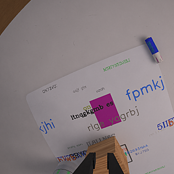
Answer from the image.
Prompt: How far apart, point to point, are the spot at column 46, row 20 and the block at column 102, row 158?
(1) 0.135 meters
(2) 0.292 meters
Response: (2)

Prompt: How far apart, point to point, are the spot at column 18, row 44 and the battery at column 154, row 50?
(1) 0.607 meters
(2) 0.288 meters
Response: (2)

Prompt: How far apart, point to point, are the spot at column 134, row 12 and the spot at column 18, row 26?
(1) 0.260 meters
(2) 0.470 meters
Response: (1)

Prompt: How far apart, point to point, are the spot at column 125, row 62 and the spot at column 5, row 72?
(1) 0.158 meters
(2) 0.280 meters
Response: (2)

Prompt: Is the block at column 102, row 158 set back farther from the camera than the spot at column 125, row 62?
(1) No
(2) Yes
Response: (1)

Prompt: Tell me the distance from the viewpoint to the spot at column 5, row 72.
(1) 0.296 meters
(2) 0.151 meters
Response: (1)

